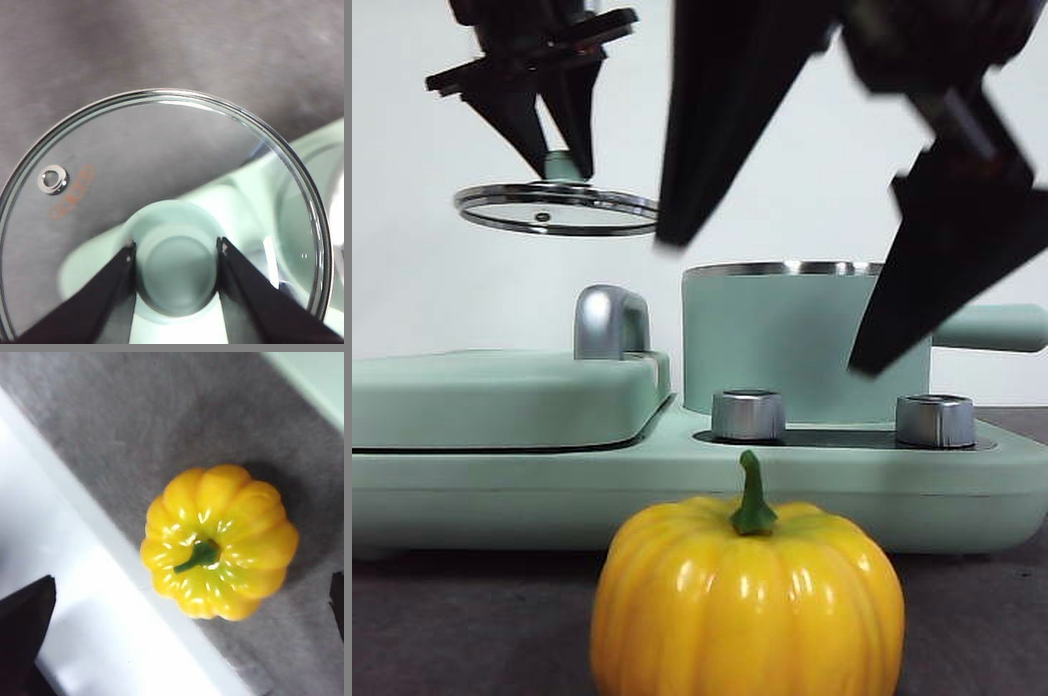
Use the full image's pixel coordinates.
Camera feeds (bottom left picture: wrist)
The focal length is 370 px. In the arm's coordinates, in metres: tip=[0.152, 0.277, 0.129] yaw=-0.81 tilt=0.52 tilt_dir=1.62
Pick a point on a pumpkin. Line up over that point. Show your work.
Pumpkin: pixel (218, 539)
Where the gripper would land: (241, 555)
Error right in the image ≈ -0.012 m
Error up in the image ≈ 0.006 m
Image right, in the arm's axes = (cos(yaw), sin(yaw)) = (cos(-0.81), sin(-0.81)) = (0.689, -0.724)
Image up, in the arm's axes = (-sin(yaw), cos(yaw)) = (0.724, 0.689)
Move = error right × image right + error up × image up = -0.012 × (0.689, -0.724) + 0.006 × (0.724, 0.689) = (-0.004, 0.013) m
New position = tip + move = (0.152, 0.277) + (-0.004, 0.013) = (0.148, 0.290) m
Length of the move = √((-0.004)² + 0.013²) = 0.014 m
Lined up already (within 0.02 m)? 0.014 < 0.02, so yes
